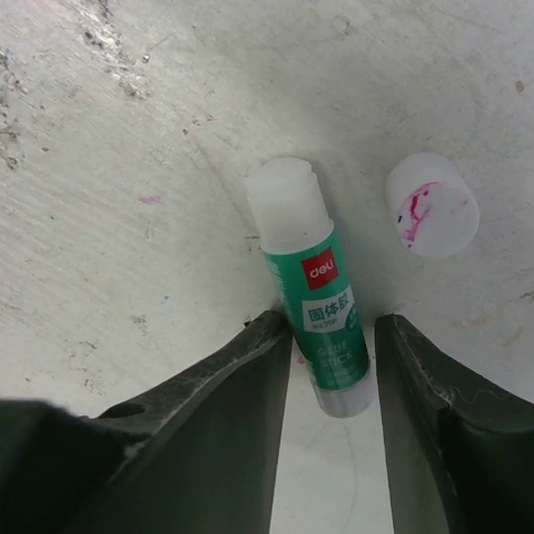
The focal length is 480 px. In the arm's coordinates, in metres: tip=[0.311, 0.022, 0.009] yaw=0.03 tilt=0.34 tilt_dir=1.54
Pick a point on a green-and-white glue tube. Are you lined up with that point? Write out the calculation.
Green-and-white glue tube: at (299, 244)
Going straight down, the gripper lands at: (330, 325)
Error right in the picture: about -0.008 m
Error up in the picture: about 0.034 m
Picture right, in the arm's axes = (cos(yaw), sin(yaw)) = (cos(0.03), sin(0.03)) = (1.000, 0.030)
Picture up, in the arm's axes = (-sin(yaw), cos(yaw)) = (-0.030, 1.000)
Move = error right * picture right + error up * picture up = -0.008 * (1.000, 0.030) + 0.034 * (-0.030, 1.000) = (-0.009, 0.034) m
Target = tip + move = (0.311, 0.022) + (-0.009, 0.034) = (0.302, 0.056) m
Distance to move = sqrt((-0.009)^2 + 0.034^2) = 0.035 m
Lined up (within 0.02 m)? 0.035 >= 0.02, so no
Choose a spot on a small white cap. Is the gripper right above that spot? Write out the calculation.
Small white cap: at (431, 199)
Going straight down, the gripper lands at: (330, 325)
Error right in the picture: about 0.022 m
Error up in the picture: about 0.049 m
Picture right, in the arm's axes = (cos(yaw), sin(yaw)) = (cos(0.03), sin(0.03)) = (1.000, 0.030)
Picture up, in the arm's axes = (-sin(yaw), cos(yaw)) = (-0.030, 1.000)
Move = error right * picture right + error up * picture up = 0.022 * (1.000, 0.030) + 0.049 * (-0.030, 1.000) = (0.021, 0.050) m
Target = tip + move = (0.311, 0.022) + (0.021, 0.050) = (0.332, 0.072) m
Distance to move = sqrt(0.021^2 + 0.050^2) = 0.054 m
Lined up (within 0.02 m)? 0.054 >= 0.02, so no
